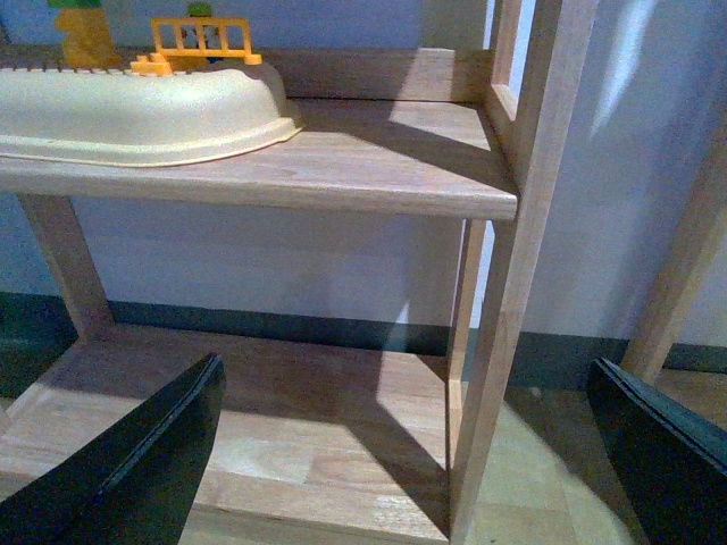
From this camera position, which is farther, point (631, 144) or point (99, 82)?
point (631, 144)

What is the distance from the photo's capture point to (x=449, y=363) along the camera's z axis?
27.29 inches

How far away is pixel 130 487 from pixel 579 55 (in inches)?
10.68

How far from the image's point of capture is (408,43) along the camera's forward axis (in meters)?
0.534

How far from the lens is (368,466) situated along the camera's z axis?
56.2 centimetres

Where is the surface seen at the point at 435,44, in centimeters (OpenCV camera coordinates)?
(8.6, -27.8, 53.4)

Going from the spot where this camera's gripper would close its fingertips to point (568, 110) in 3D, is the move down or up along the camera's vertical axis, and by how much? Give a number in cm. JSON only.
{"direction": "up", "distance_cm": 11.6}

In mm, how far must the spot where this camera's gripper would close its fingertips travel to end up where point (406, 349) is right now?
670

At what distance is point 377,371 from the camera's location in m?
0.712

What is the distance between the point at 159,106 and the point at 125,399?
0.499 meters

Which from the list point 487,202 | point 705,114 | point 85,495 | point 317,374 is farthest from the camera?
point 317,374

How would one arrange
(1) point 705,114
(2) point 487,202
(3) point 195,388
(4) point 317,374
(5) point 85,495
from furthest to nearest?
1. (4) point 317,374
2. (1) point 705,114
3. (2) point 487,202
4. (3) point 195,388
5. (5) point 85,495

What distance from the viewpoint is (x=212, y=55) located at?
0.361 metres

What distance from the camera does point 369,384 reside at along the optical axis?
68.8cm

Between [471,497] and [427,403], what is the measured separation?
210mm

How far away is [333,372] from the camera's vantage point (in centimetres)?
70.9

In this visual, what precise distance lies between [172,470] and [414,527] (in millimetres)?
494

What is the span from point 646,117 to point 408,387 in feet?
1.541

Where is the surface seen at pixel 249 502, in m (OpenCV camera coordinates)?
(-0.134, 0.262, 0.529)

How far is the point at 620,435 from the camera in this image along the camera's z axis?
0.087 m

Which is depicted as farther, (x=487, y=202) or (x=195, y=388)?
(x=487, y=202)

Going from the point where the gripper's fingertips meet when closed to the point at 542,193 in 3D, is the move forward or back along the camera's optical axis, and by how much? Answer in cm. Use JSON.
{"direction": "forward", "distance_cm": 17.5}

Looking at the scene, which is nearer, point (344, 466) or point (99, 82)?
point (99, 82)

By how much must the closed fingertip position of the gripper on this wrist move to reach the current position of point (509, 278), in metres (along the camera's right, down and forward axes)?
(0.090, -0.022, 0.205)

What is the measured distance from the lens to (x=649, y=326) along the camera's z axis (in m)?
0.655

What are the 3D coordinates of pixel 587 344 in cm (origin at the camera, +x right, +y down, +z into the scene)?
(35.9, 10.5, 72.1)

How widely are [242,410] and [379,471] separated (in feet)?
0.711
